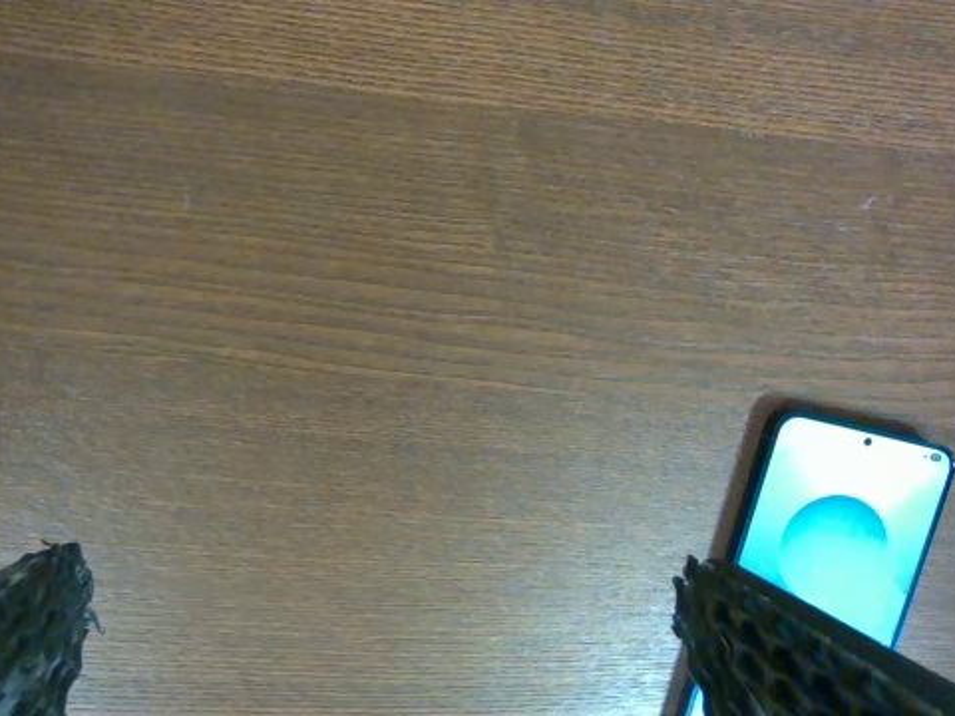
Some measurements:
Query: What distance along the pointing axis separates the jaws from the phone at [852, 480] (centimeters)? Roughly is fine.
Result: 14
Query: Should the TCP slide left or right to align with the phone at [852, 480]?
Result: right
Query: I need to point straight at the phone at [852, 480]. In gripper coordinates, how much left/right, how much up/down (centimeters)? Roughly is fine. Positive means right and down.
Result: 18, 8
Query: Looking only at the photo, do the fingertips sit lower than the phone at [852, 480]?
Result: yes
